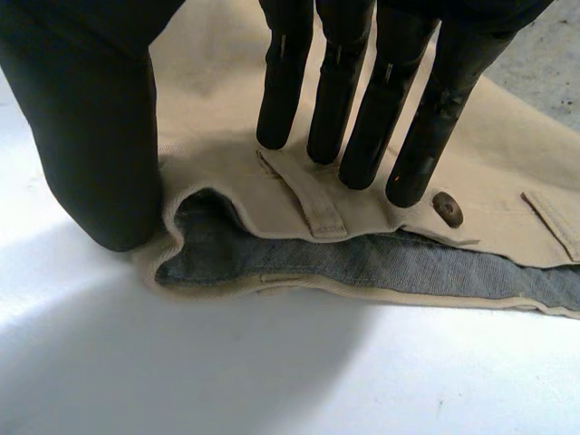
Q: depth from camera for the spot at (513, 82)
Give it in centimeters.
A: about 58.1cm
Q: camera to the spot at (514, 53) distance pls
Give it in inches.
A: about 22.4in
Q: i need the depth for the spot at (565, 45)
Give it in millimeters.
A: about 532mm
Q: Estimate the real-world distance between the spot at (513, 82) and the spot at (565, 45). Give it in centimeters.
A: about 7.7cm
